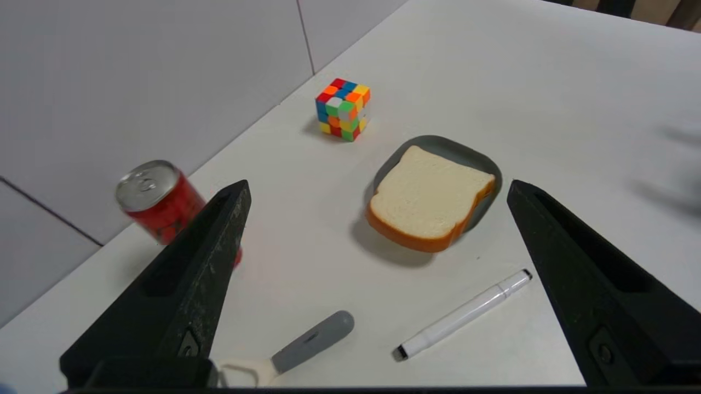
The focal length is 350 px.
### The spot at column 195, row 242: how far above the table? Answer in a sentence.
Relative to the table, the height of the spot at column 195, row 242 is 0.281 m.

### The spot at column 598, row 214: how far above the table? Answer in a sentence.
The spot at column 598, row 214 is 0.000 m above the table.

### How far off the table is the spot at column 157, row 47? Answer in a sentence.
The spot at column 157, row 47 is 0.168 m above the table.

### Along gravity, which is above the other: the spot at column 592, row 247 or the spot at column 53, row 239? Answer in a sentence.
Of the spot at column 592, row 247 and the spot at column 53, row 239, the spot at column 592, row 247 is higher.

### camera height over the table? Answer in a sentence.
The lens's height over the table is 0.356 m.

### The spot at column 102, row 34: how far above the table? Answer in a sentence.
Relative to the table, the height of the spot at column 102, row 34 is 0.204 m.

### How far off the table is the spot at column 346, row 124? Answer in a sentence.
The spot at column 346, row 124 is 0.033 m above the table.

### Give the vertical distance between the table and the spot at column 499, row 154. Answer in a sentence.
The spot at column 499, row 154 is 0.000 m above the table.

